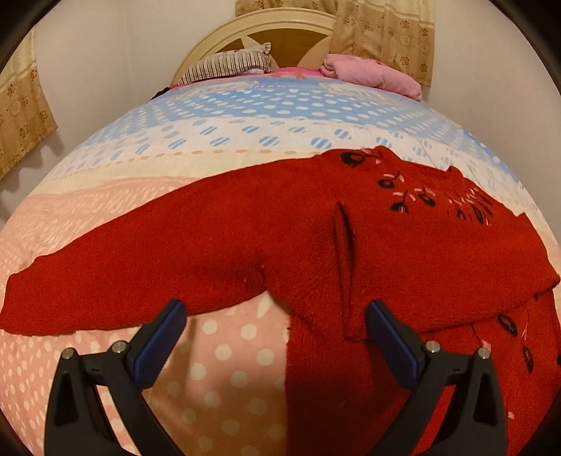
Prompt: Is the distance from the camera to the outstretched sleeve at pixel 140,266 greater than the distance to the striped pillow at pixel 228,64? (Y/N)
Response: N

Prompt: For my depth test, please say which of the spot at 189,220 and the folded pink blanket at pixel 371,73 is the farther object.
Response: The folded pink blanket at pixel 371,73 sits farther back.

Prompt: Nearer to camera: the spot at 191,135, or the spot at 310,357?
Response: It looks like the spot at 310,357 is nearer.

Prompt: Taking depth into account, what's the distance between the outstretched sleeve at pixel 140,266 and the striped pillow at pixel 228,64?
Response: I'd say 142.9cm.

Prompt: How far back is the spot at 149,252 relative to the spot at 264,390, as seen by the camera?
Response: That's about 6.0cm.

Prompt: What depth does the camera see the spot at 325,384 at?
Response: Looks like 8.9cm.

